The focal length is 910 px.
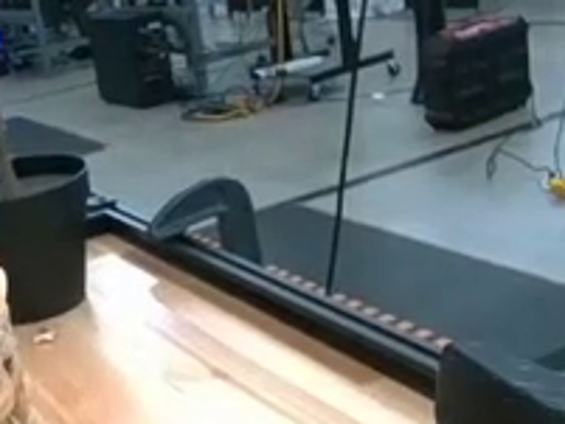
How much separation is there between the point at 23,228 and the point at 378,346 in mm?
265

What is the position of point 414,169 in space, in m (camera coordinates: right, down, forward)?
(0.535, -0.181, 4.220)

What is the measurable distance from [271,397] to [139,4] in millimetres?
5620

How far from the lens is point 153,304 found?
633mm

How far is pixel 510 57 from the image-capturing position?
489.8 centimetres

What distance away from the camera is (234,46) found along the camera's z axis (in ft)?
19.326

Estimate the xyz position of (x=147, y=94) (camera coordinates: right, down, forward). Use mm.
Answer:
(-873, -759, 5875)

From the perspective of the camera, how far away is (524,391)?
10.0cm

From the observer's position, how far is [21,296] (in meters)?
0.643

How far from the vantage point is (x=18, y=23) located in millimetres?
6229

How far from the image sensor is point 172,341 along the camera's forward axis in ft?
1.886

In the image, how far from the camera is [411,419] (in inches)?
18.43

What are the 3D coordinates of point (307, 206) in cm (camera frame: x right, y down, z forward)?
(8.0, -2.2, 384.6)

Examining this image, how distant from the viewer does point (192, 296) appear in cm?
64.3
